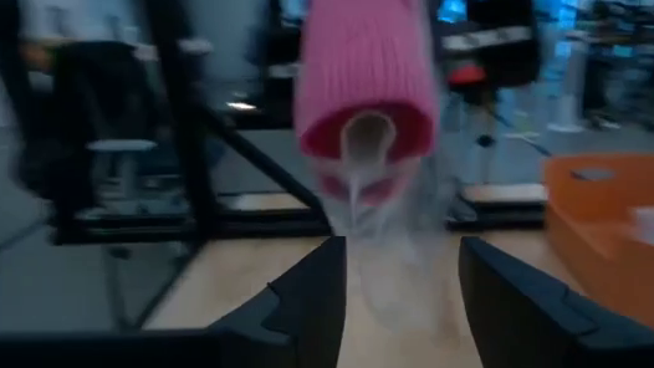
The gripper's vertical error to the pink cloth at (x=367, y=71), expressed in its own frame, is 1.8 inches up.
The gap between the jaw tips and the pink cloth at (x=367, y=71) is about 1.9 inches.
